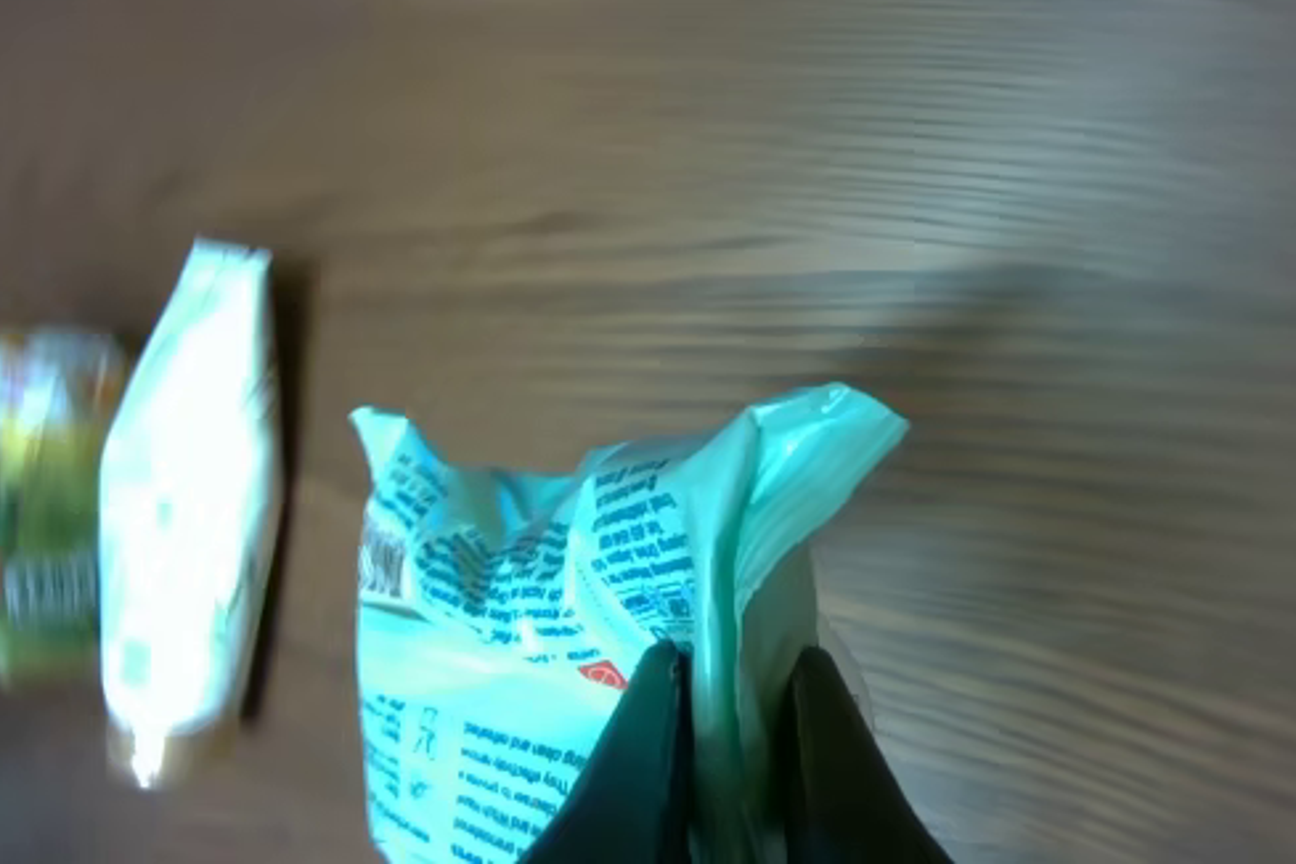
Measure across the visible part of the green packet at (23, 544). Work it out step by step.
Actual size ≈ 14.3 cm
Endpoints: (9, 683), (47, 329)
Size in the image = √((47 − 9)² + (683 − 329)²) = 356 px
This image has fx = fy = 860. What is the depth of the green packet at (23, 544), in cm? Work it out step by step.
Distance = focal length × actual size ÷ size in the image = 860 × 14.3 ÷ 356 = 34.5 cm
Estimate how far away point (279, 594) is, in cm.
36.9
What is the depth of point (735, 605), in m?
0.083
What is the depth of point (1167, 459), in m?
0.261
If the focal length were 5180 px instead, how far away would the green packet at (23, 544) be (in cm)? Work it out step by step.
Distance = focal length × actual size ÷ size in the image = 5180 × 14.3 ÷ 356 = 208.1 cm
